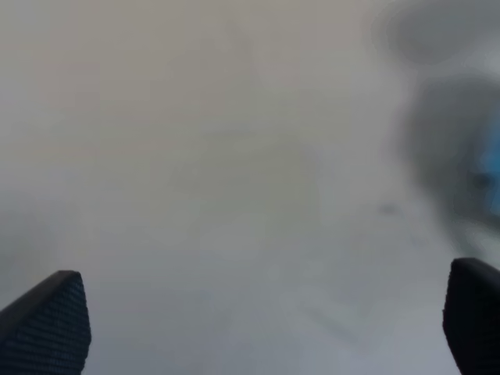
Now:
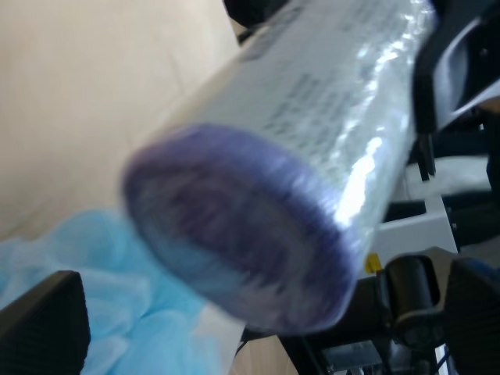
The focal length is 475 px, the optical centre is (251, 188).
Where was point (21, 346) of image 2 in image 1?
on the gripper
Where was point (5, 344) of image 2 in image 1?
on the gripper
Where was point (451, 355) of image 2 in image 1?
on the gripper
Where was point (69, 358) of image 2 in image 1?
on the gripper
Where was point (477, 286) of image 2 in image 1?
on the gripper
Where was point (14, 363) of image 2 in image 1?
on the gripper
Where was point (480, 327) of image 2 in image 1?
on the gripper
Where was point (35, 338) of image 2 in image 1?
on the gripper
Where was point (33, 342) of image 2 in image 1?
on the gripper
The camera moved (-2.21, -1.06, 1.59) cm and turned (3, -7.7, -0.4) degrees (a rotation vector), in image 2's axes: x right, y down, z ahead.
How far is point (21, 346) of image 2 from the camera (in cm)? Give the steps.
In image 1: it moves with the camera, so can't triangulate
Estimated depth ≈ 8.4 cm
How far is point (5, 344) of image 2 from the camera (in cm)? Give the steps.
In image 1: it moves with the camera, so can't triangulate
Estimated depth ≈ 8.3 cm
